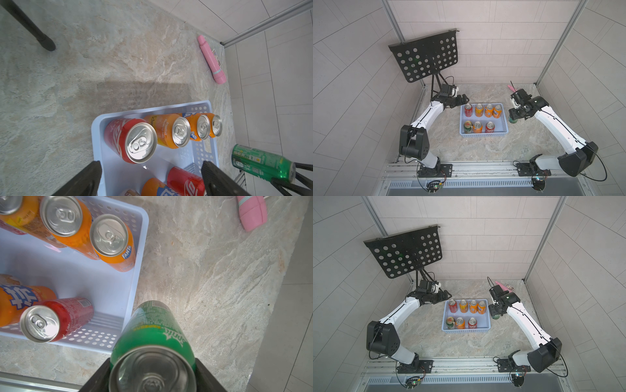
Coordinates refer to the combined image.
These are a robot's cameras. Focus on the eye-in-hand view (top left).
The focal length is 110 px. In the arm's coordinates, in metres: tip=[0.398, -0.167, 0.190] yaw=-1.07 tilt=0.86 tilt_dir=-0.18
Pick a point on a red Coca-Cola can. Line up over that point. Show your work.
Red Coca-Cola can: pixel (128, 140)
Where the gripper would land: (124, 150)
Offset right in the picture ≈ 0.004 m
Offset up in the picture ≈ 0.011 m
Picture right, in the arm's axes = (cos(yaw), sin(yaw)) = (cos(-1.07), sin(-1.07)) = (0.480, -0.877)
Picture up, in the arm's axes = (-sin(yaw), cos(yaw)) = (0.877, 0.480)
Move = offset right * picture right + offset up * picture up = 0.004 * (0.480, -0.877) + 0.011 * (0.877, 0.480) = (0.012, 0.002) m
Target = tip + move = (0.398, -0.167) + (0.012, 0.002) = (0.410, -0.165) m
Distance to move = sqrt(0.012^2 + 0.002^2) = 0.012 m
Lined up before the move (within 0.02 m)? 0.012 < 0.02, so yes
